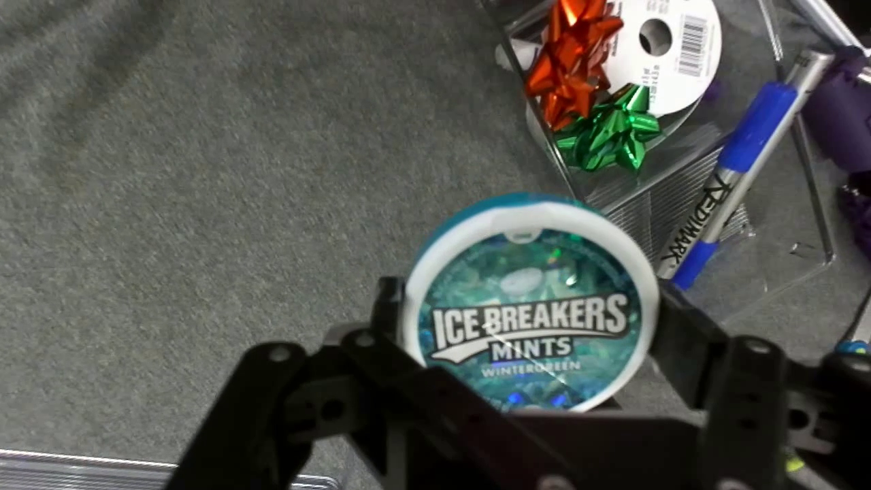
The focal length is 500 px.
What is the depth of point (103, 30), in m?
0.25
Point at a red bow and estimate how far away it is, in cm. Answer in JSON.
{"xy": [571, 64], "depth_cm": 24.0}
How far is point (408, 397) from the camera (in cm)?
9.1
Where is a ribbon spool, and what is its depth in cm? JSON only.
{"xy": [687, 61], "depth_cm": 27.6}
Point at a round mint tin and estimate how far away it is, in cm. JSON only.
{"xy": [531, 271], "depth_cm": 14.7}
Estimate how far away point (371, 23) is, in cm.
27.3
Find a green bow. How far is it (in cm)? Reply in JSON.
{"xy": [616, 129], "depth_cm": 26.3}
